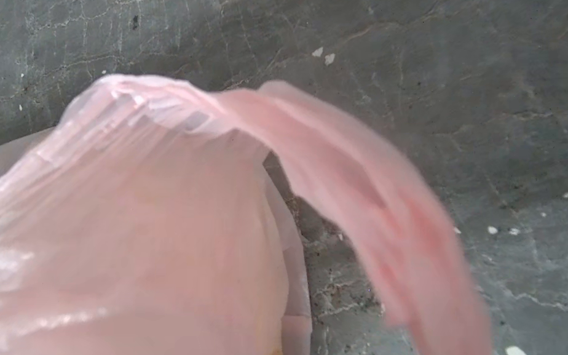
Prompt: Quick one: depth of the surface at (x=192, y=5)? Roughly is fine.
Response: 10 in

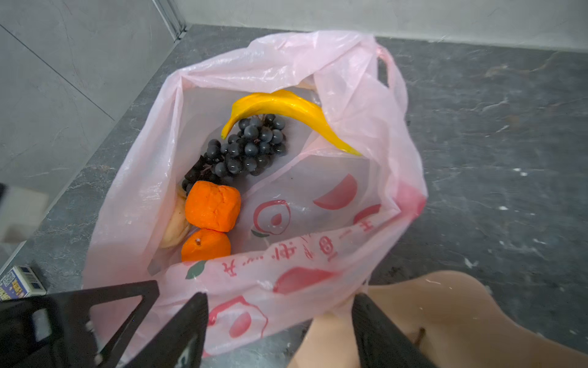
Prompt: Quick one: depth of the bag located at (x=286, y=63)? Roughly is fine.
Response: 8 in

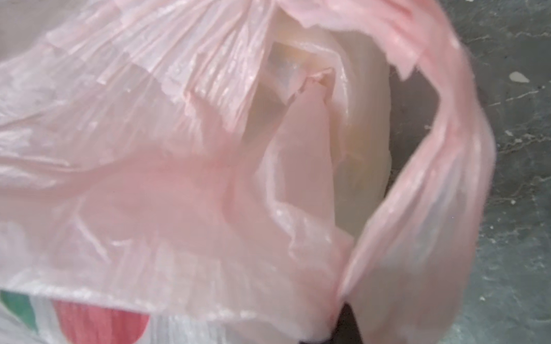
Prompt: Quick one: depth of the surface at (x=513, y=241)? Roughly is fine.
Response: 6 in

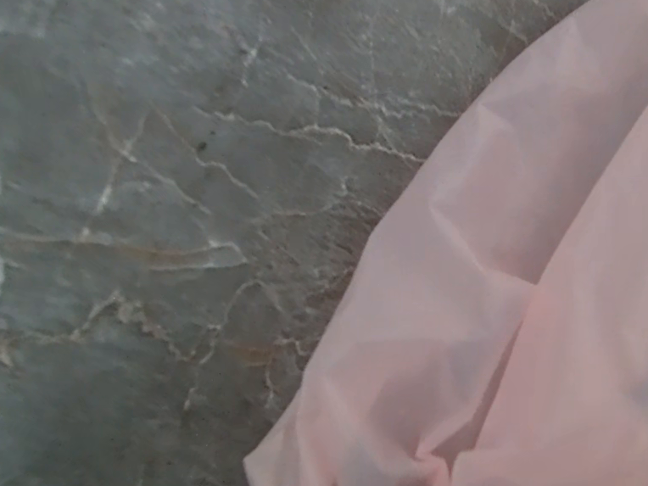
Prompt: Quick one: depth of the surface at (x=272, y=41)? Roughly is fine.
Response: 4 in

